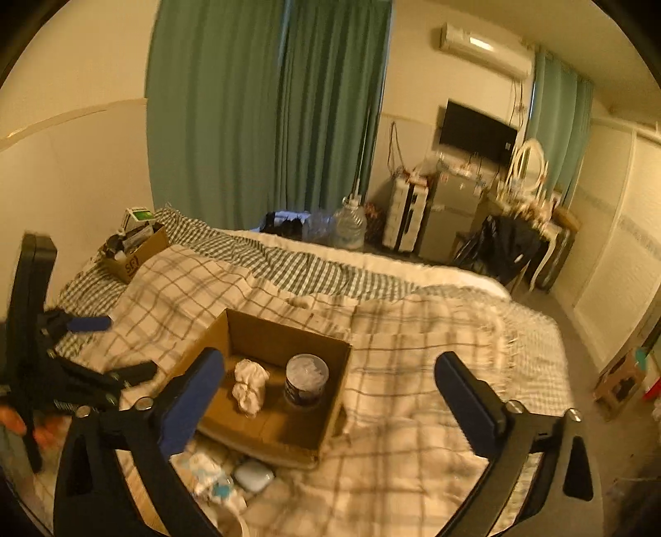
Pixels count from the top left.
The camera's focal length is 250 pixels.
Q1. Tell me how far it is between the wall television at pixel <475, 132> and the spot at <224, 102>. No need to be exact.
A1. 204 cm

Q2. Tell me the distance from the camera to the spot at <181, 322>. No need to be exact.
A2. 42 cm

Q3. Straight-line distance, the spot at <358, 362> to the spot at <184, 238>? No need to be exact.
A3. 67 cm

